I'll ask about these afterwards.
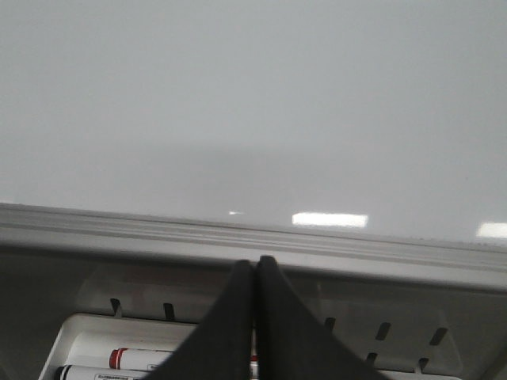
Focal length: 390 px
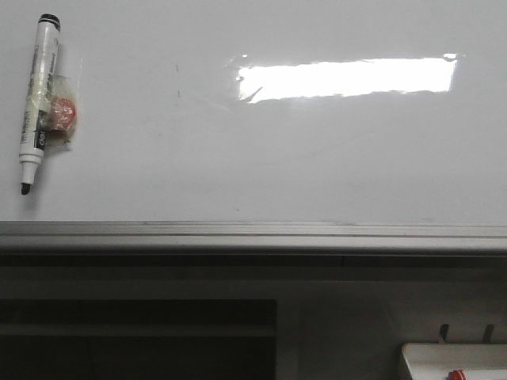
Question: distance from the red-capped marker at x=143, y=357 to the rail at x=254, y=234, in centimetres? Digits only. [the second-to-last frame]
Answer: 16.2

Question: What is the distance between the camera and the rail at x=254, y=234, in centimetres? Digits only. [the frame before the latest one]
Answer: 19.2

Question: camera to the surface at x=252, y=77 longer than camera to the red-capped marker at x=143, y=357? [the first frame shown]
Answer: No

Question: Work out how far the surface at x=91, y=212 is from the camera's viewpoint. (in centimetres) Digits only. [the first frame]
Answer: 19.6

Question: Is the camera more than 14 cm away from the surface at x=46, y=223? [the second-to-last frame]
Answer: Yes

